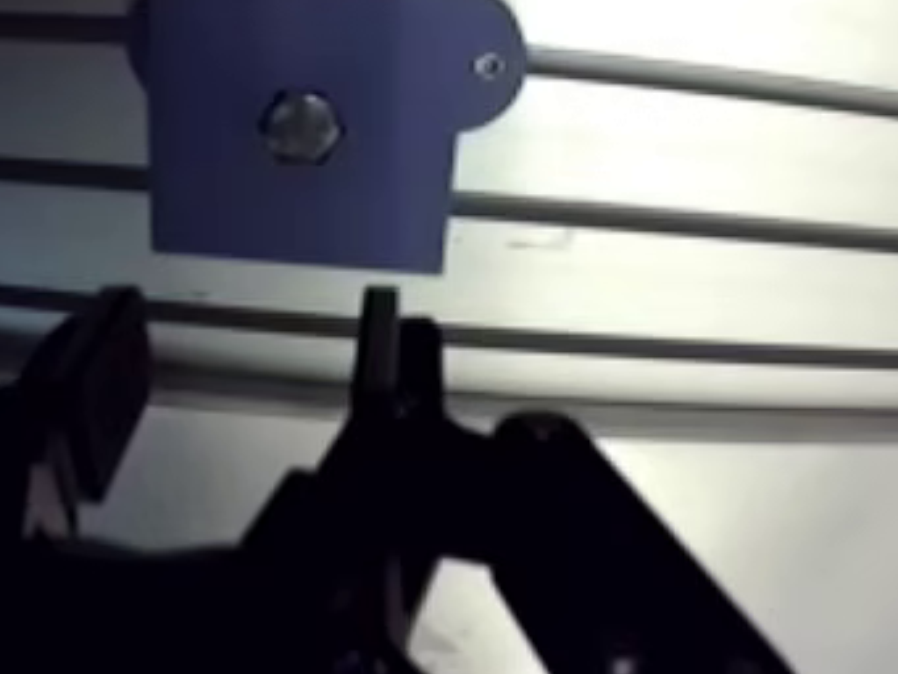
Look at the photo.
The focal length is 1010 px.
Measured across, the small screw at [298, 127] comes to two centimetres.
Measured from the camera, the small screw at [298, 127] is twenty-three centimetres away.
